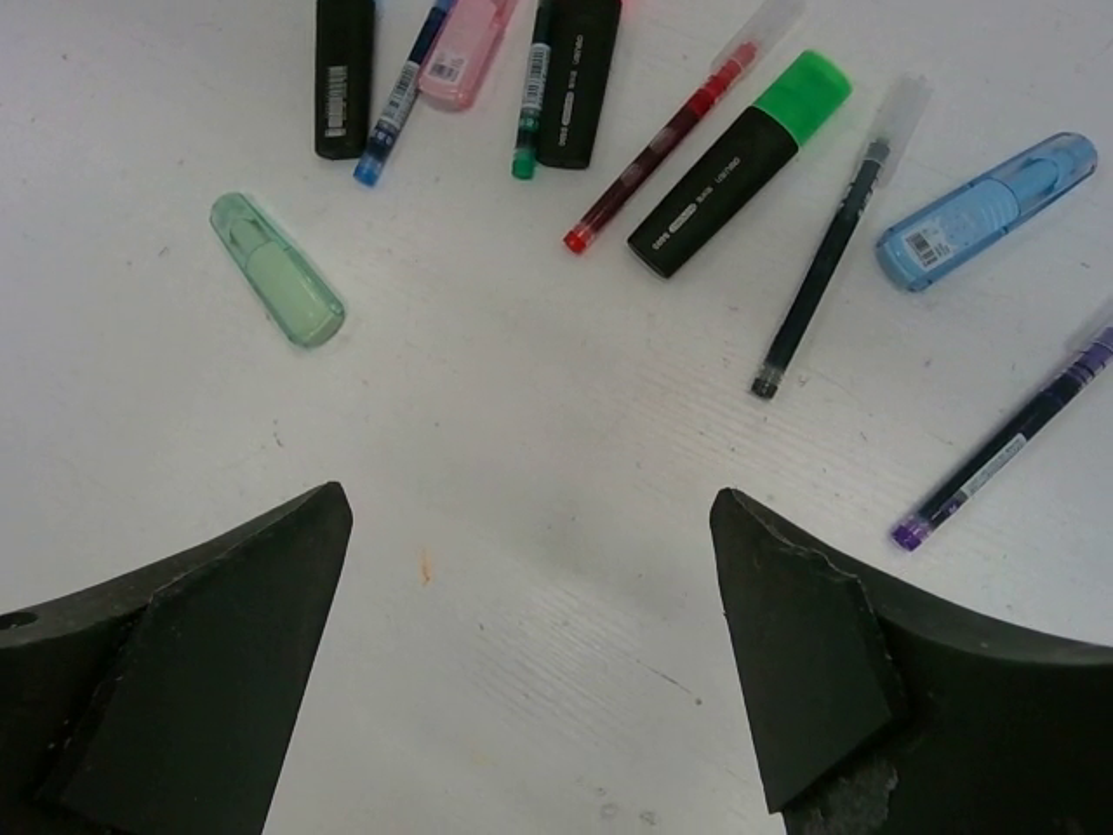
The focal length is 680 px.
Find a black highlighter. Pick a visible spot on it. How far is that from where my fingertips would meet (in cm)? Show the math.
Where the fingertips would meet: pixel (528, 503), depth ~ 14.9 cm
Black highlighter: pixel (345, 72), depth ~ 30.3 cm
Ahead = object depth - fingertip depth = 30.3 - 14.9 = 15.4 cm
Right of the fingertips ~ -8.9 cm
Down from the fingertips ~ -17.6 cm
Distance = sqrt(ahead**2 + right**2 + down**2) = sqrt(15.4**2 + (-8.9)**2 + (-17.6)**2) = 25.0 cm
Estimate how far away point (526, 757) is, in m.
0.27
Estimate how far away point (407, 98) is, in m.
0.30
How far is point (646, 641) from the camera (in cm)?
26.8
